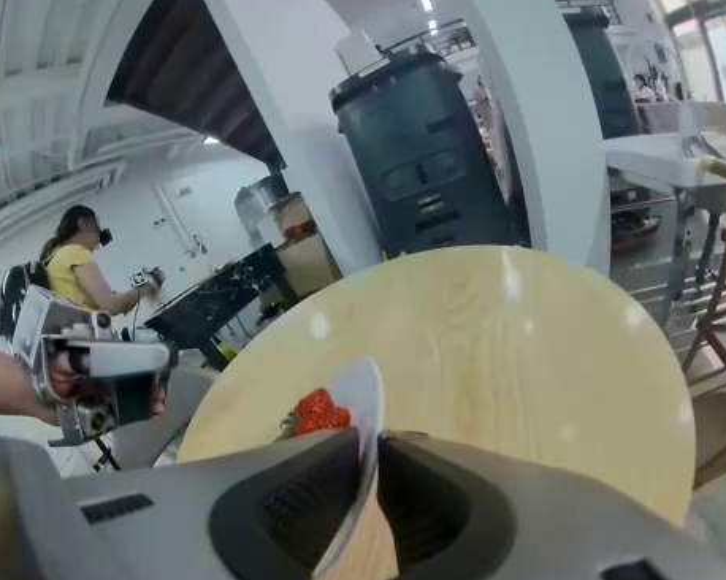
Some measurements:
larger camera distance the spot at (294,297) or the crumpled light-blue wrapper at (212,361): No crumpled light-blue wrapper visible.
